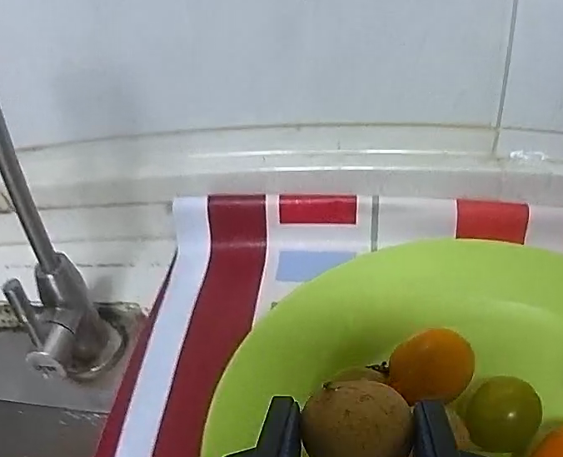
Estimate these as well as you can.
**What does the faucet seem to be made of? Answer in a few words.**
Shiny metal

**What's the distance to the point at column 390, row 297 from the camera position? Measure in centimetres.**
22.4

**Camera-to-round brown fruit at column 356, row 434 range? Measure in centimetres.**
10.8

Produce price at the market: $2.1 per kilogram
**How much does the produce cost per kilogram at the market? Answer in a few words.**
$2.1 per kilogram

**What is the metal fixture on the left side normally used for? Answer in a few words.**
Dispensing water

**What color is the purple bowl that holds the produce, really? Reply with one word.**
Green

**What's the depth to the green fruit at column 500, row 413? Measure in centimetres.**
15.8

